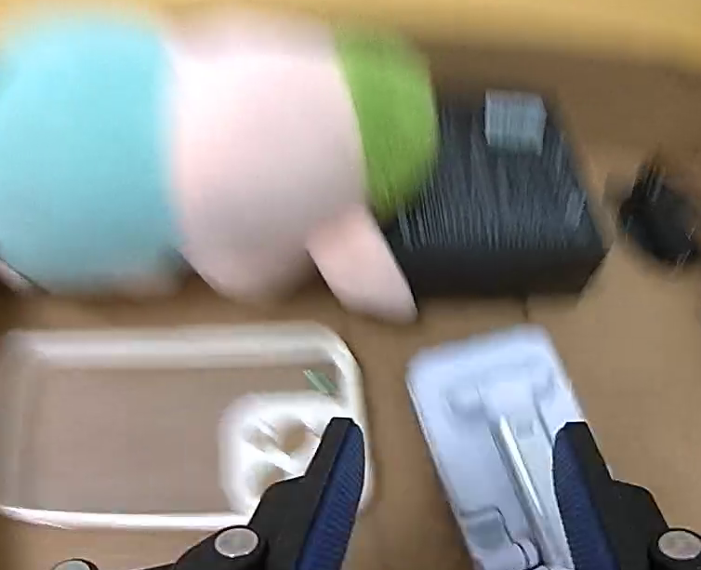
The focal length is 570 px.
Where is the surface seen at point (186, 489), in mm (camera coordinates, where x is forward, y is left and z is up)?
(196, 63, -74)

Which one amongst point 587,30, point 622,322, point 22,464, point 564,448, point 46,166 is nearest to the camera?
point 564,448

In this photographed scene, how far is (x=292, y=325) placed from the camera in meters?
0.231

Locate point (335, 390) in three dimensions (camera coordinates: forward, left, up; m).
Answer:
(0.216, 0.006, -0.040)

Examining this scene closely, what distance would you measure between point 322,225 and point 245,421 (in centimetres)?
7.8

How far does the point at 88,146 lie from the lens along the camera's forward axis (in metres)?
0.166

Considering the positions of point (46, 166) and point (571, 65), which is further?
point (571, 65)

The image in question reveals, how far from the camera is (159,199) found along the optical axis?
7.26 inches

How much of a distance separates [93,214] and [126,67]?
0.165 ft

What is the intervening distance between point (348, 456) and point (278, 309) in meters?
0.131

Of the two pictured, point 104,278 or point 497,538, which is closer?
point 497,538

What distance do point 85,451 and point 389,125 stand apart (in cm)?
16.6

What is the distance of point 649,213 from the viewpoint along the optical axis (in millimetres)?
280

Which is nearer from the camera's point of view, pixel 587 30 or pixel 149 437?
pixel 149 437

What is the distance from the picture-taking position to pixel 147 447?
0.662ft

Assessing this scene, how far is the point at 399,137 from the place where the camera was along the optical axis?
199 millimetres

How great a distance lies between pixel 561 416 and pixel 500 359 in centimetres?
3.3

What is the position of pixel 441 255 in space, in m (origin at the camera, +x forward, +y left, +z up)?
(0.217, -0.035, 0.011)

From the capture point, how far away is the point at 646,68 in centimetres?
28.0

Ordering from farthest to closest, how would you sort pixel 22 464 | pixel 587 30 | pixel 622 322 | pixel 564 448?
pixel 587 30
pixel 622 322
pixel 22 464
pixel 564 448

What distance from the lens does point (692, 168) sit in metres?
0.322

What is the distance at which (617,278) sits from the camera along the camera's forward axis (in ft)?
0.872

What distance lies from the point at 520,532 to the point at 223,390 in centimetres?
12.2
